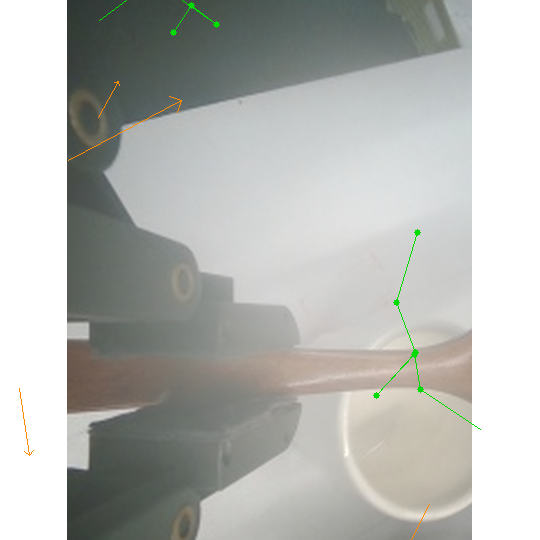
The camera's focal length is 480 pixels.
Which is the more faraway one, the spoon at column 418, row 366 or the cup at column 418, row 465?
The cup

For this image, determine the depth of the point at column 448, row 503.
14.3 cm

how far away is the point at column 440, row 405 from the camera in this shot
18.3 cm

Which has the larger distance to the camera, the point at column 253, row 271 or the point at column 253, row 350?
The point at column 253, row 271

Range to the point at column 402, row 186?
23.7 cm

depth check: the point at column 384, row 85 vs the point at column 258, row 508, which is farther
The point at column 384, row 85

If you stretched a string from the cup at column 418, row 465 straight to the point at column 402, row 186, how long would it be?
13.1 cm

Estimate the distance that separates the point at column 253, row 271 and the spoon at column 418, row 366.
12.2 cm

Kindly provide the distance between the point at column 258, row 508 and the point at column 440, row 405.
8.7 cm

